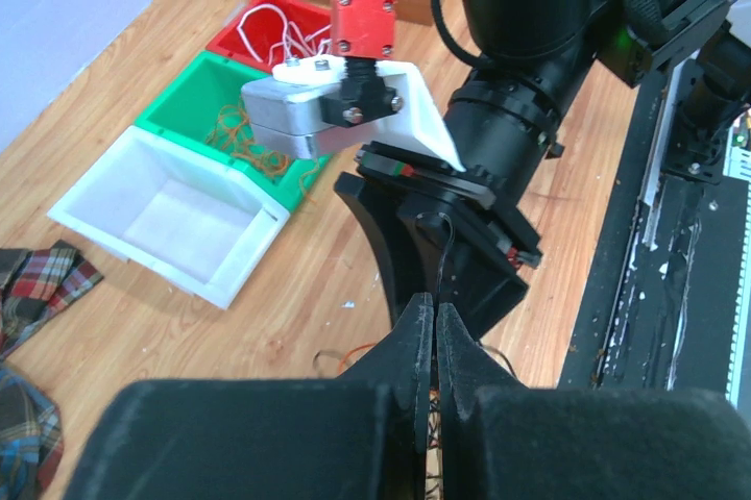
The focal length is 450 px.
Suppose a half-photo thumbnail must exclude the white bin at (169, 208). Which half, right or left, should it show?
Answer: right
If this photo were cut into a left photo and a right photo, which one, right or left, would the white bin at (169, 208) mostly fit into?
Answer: left
